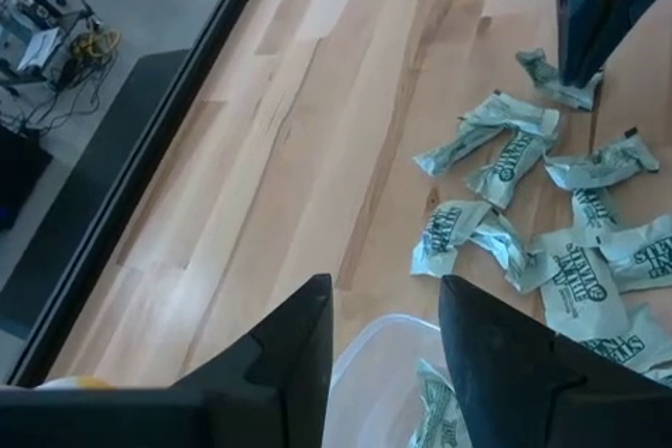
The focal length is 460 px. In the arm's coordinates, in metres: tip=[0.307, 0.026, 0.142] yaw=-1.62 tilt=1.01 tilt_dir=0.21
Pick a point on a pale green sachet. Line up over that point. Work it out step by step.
Pale green sachet: at (660, 253)
Going straight down, the gripper lands at: (479, 411)
Gap right in the picture ≈ 0.093 m
Gap up in the picture ≈ 0.056 m
Picture right, in the arm's axes = (cos(yaw), sin(yaw)) = (cos(-1.62), sin(-1.62)) = (-0.049, -0.999)
Picture up, in the arm's axes = (-sin(yaw), cos(yaw)) = (0.999, -0.049)
Move = gap right × picture right + gap up × picture up = 0.093 × (-0.049, -0.999) + 0.056 × (0.999, -0.049) = (0.051, -0.096) m
Target = tip + move = (0.307, 0.026) + (0.051, -0.096) = (0.358, -0.070) m
Distance to move = √(0.051² + (-0.096)²) = 0.109 m
Lined up to begin with (within 0.02 m)? 0.109 ≥ 0.02, so no
